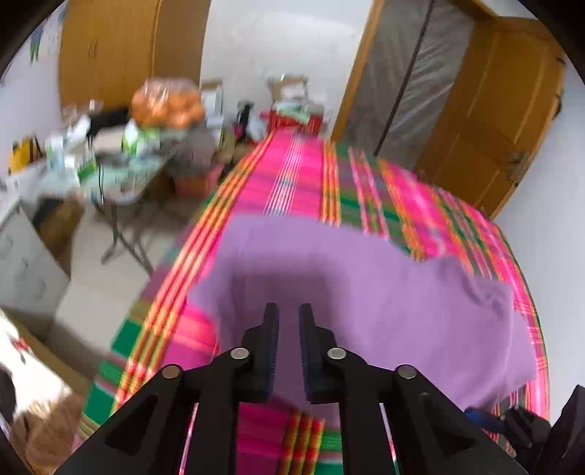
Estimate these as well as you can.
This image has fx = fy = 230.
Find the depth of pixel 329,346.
3.4in
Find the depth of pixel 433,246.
12.7in
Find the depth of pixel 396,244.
11.9in
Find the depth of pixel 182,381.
2.4in
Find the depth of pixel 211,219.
10.4in
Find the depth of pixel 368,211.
13.4in
